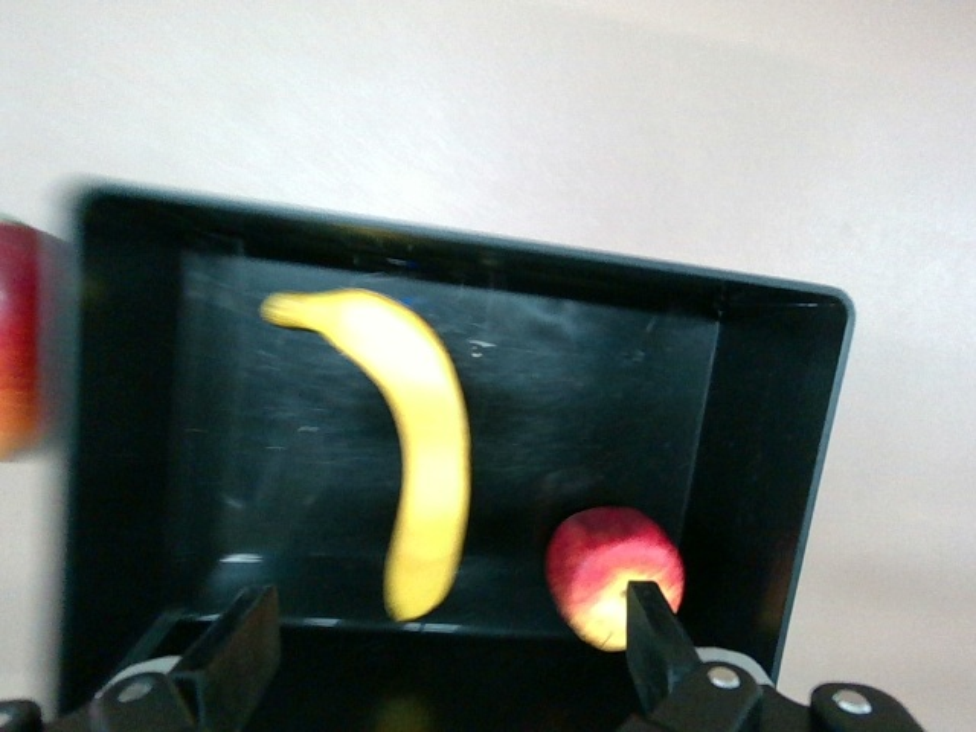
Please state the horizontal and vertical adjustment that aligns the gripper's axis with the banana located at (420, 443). 2.7 cm left and 1.4 cm up.
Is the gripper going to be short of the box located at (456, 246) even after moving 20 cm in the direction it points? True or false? False
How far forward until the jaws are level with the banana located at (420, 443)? 14.1 cm more.
